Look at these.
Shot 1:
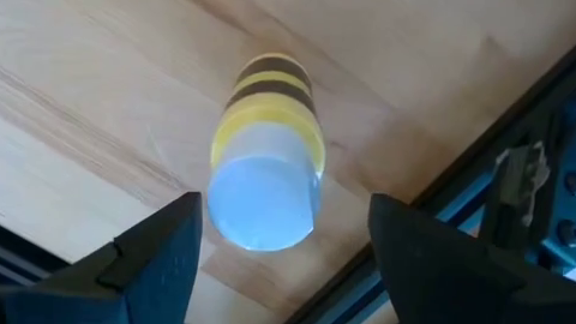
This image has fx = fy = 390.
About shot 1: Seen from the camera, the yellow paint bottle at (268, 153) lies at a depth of 9.1 cm.
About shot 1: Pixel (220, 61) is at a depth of 17.4 cm.
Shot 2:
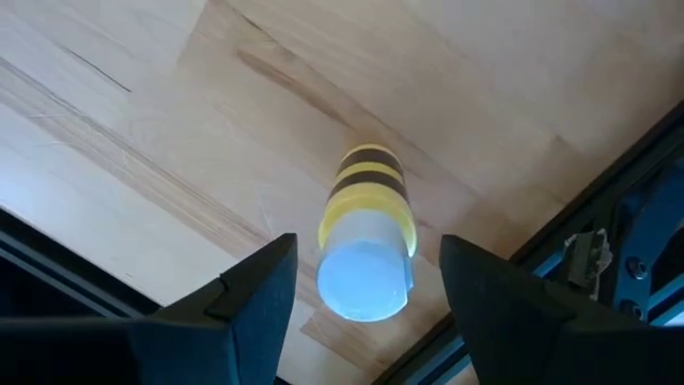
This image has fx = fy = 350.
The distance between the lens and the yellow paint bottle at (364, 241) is 9.1 cm.
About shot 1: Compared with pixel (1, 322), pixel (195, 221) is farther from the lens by 5.9 cm.
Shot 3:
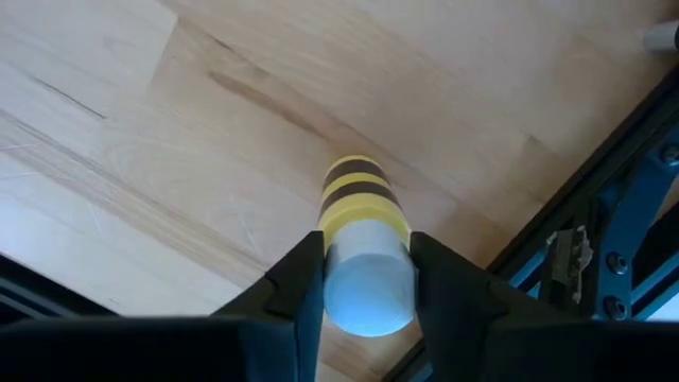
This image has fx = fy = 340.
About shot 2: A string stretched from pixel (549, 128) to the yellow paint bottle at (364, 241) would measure 13.2 cm.
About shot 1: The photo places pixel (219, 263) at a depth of 22.7 cm.
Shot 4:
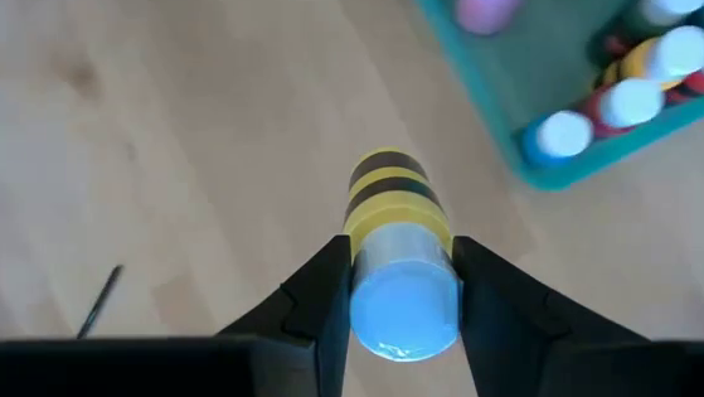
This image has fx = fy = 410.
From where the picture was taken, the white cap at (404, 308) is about 8.9 cm away.
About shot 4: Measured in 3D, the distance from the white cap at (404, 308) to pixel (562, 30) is 32.6 cm.
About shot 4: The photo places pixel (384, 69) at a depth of 34.8 cm.
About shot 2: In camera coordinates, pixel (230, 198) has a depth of 20.0 cm.
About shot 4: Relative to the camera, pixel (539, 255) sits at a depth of 33.0 cm.
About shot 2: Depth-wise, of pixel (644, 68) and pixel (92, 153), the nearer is pixel (644, 68).
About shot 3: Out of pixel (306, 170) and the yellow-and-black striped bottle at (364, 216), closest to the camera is the yellow-and-black striped bottle at (364, 216).
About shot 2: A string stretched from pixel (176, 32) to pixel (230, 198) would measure 8.9 cm.
